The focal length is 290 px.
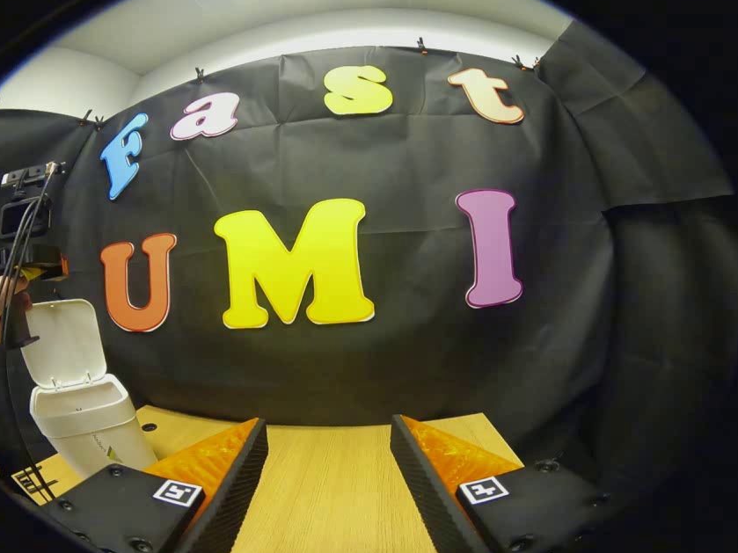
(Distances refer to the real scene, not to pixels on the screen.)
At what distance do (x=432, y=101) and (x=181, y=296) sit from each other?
942 millimetres

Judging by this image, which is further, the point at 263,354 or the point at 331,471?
the point at 263,354

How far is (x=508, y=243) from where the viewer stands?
642 millimetres

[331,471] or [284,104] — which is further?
[284,104]

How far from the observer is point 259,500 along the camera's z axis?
347 millimetres

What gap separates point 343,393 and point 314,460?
0.684 feet

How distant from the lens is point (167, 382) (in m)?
0.607

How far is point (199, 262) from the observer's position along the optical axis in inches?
24.07

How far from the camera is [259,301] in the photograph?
617 mm

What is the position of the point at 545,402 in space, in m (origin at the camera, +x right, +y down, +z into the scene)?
(0.568, 0.417, 0.668)

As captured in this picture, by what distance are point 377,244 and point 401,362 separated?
318 millimetres

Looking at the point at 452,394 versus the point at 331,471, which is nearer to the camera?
the point at 331,471

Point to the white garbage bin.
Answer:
[83, 416]

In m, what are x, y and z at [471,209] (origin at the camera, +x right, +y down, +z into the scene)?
(0.251, -0.185, 0.640)

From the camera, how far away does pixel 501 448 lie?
0.507m

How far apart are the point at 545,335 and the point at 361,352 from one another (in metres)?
0.511

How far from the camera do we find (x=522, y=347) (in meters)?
0.660

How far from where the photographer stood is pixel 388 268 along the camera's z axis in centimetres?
63.0
